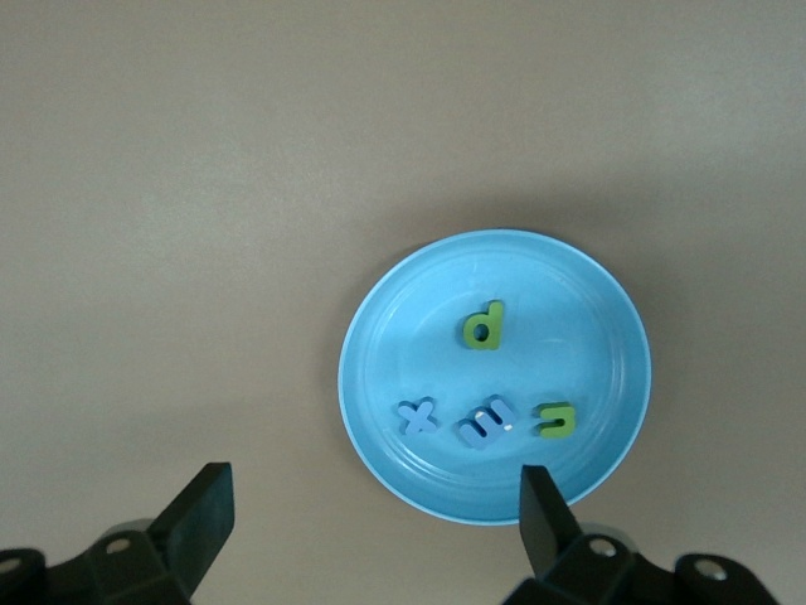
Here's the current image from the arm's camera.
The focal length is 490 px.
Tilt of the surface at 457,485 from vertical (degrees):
61
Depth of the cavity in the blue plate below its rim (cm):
2.3
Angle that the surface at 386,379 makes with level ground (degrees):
11
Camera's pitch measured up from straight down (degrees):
11
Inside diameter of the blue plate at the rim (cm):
19.0
